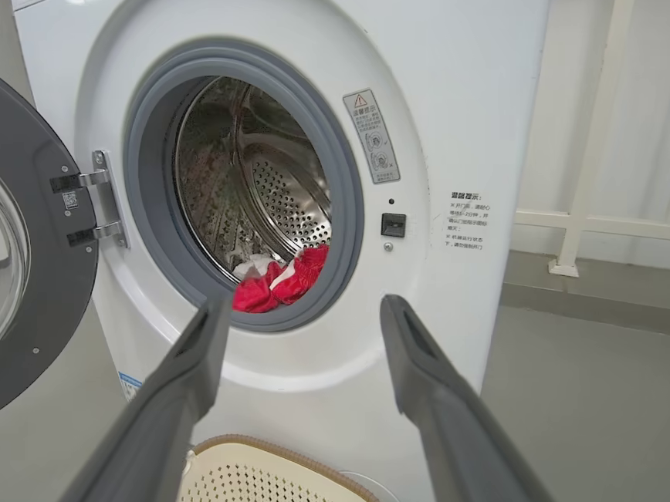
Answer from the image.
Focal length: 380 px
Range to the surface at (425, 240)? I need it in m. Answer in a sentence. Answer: The depth at the surface at (425, 240) is 0.343 metres.
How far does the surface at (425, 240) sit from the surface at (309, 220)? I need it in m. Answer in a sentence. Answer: Measured in 3D, the distance from the surface at (309, 220) to the surface at (425, 240) is 0.467 metres.
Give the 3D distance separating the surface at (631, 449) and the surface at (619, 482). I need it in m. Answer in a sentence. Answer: Going straight from the surface at (631, 449) to the surface at (619, 482) covers 0.086 metres.
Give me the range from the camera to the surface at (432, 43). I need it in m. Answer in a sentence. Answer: As far as I can tell, the surface at (432, 43) is 0.274 metres from the camera.
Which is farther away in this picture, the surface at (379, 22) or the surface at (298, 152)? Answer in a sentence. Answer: Of the surface at (379, 22) and the surface at (298, 152), the camera is farther from the surface at (298, 152).
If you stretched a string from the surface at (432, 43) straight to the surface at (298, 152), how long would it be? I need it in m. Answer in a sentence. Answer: The Euclidean distance from the surface at (432, 43) to the surface at (298, 152) measures 0.466 metres.
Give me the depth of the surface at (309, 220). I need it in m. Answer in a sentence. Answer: The surface at (309, 220) has a depth from the camera of 0.787 metres.
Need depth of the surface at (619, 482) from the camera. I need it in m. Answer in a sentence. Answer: The camera sees the surface at (619, 482) at a depth of 0.619 metres.
